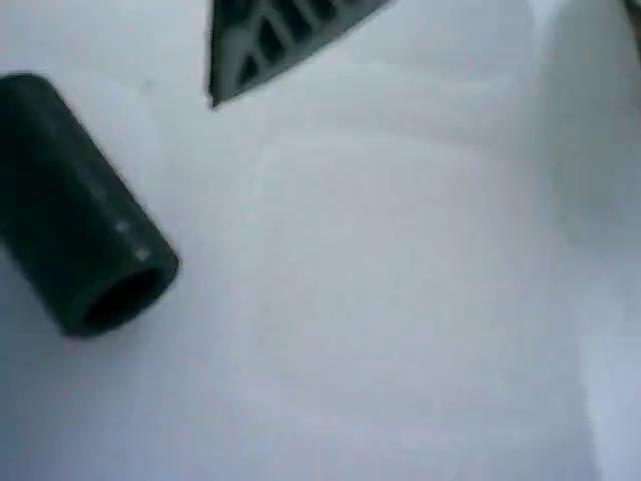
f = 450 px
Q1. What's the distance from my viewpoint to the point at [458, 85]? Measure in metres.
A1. Roughly 0.144 m from the viewpoint.

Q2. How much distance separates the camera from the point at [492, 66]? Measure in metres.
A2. Estimated at 0.142 m.

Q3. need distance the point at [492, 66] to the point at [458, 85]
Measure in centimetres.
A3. Looks like 1.2 cm.

